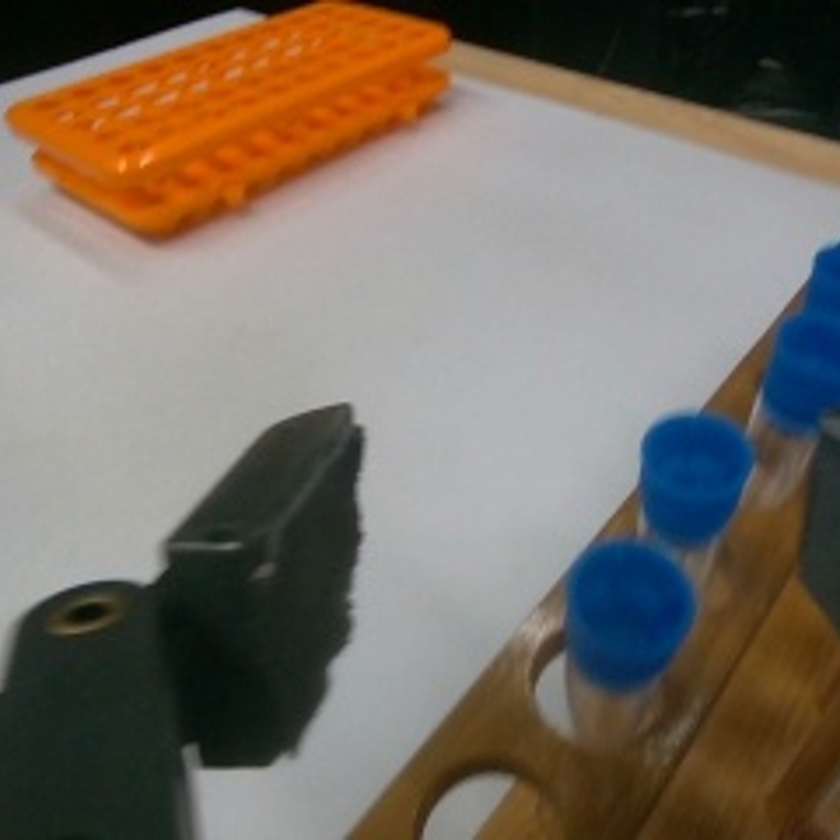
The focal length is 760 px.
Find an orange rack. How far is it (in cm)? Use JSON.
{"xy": [176, 134], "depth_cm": 38.9}
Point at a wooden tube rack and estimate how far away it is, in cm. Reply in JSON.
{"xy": [768, 698], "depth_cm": 20.1}
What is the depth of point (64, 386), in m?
0.32
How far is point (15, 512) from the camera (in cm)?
27.1
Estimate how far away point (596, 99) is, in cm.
56.5
